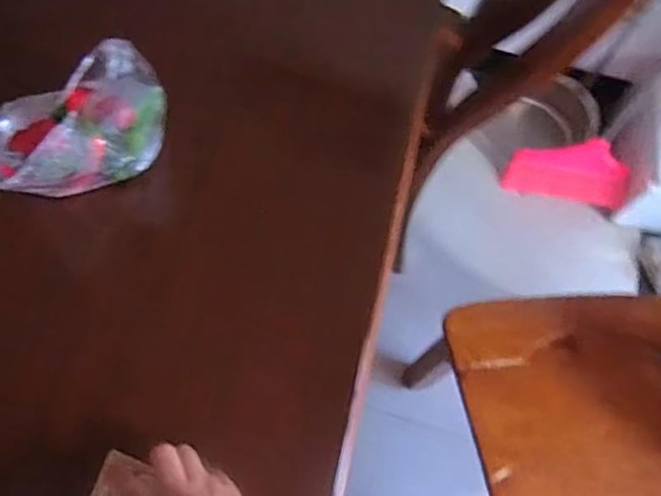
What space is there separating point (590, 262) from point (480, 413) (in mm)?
731

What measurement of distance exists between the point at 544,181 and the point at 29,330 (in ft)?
3.974

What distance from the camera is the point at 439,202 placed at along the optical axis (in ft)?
5.025

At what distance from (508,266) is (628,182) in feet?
1.023

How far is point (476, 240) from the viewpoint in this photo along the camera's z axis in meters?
1.544

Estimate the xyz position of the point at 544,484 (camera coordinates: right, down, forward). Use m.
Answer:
(0.283, 0.317, 0.895)

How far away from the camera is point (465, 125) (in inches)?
37.01

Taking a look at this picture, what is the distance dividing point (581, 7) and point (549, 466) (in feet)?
1.961

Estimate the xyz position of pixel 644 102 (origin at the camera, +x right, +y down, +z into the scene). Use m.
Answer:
(0.637, -0.304, 1.346)

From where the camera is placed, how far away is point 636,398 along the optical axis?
953 mm

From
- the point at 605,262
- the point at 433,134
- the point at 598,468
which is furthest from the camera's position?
the point at 605,262

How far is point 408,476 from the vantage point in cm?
130.1

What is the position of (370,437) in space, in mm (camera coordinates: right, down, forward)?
(75, 392, 1324)

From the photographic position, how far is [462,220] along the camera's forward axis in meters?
1.538

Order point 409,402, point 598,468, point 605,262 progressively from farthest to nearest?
point 605,262, point 409,402, point 598,468

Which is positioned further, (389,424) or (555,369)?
(389,424)

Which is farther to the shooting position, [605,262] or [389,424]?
[605,262]

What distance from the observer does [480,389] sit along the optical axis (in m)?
0.928

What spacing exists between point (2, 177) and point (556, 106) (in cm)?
135.9

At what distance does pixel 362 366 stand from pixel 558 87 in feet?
3.803

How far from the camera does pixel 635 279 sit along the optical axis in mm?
1474

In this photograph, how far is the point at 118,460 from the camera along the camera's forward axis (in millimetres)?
529

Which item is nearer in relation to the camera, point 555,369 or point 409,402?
point 555,369
